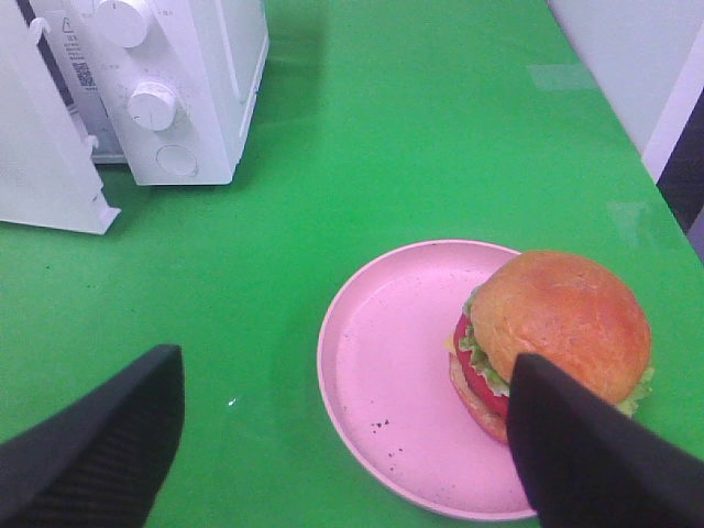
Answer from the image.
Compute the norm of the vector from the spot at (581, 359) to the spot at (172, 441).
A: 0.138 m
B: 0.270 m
B
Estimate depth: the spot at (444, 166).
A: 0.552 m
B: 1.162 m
A
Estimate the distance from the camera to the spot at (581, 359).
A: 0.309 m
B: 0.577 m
A
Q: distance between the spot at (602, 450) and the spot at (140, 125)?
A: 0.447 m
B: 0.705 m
A
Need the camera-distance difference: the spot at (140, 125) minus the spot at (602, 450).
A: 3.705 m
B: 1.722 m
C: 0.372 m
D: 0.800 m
C
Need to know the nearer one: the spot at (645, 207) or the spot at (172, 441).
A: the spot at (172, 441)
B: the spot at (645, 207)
A
